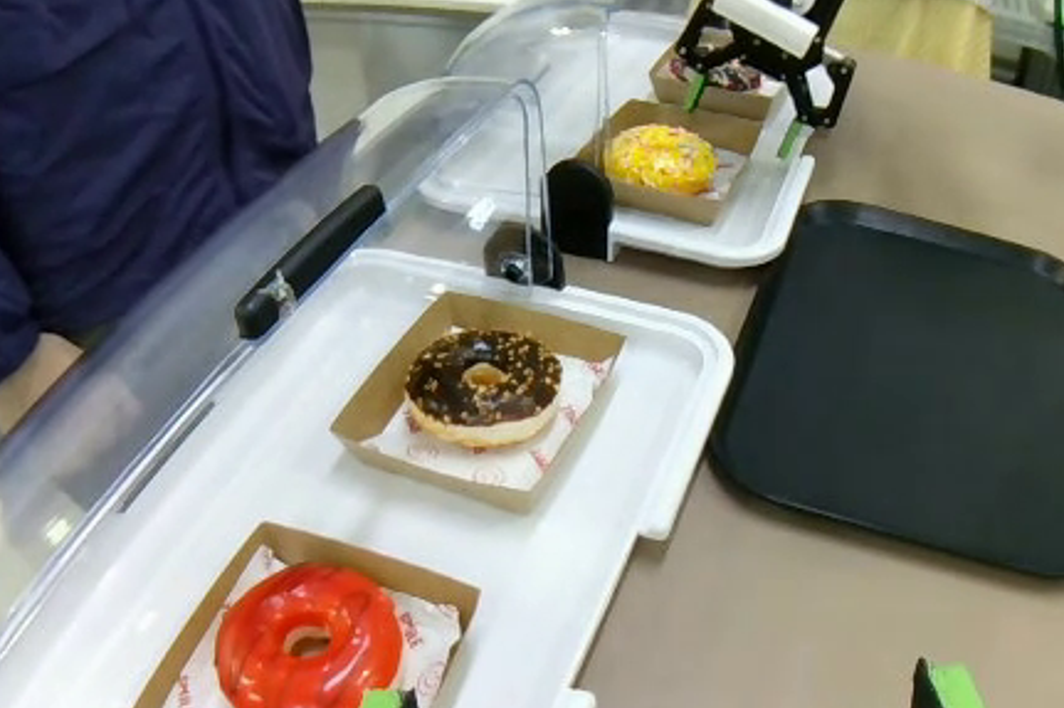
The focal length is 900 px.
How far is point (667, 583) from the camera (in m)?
0.47
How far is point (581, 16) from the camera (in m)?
0.60
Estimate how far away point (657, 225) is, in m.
0.69
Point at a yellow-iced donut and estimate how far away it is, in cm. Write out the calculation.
Pixel: (662, 156)
Edges: (607, 146), (714, 168)
Apparent size = √((714 - 607)² + (168 - 146)²) = 109 px
Real size ≈ 9.1 cm
Distance from the camera = focal length × real size / apparent size = 900 × 9.1 / 109 = 75.1 cm
